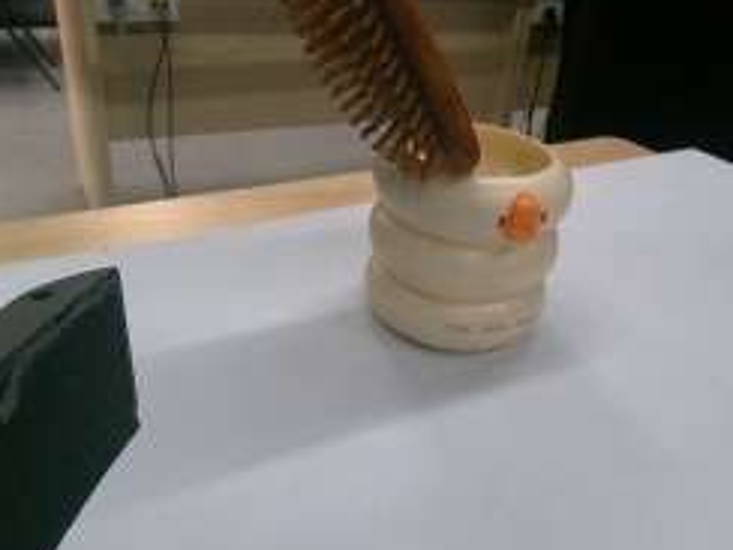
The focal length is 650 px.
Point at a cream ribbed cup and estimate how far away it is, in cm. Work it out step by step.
Position in the image: (467, 268)
Edges: (369, 231), (555, 243)
Apparent size = sqrt((555 - 369)**2 + (243 - 231)**2) = 186 px
True size ~ 9.6 cm
Depth = focal length * true size / apparent size = 650 * 9.6 / 186 = 33.5 cm
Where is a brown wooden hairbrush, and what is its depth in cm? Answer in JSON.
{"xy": [377, 34], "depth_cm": 25.4}
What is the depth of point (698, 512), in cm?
27.4
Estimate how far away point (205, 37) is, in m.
1.50
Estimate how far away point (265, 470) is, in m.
0.27
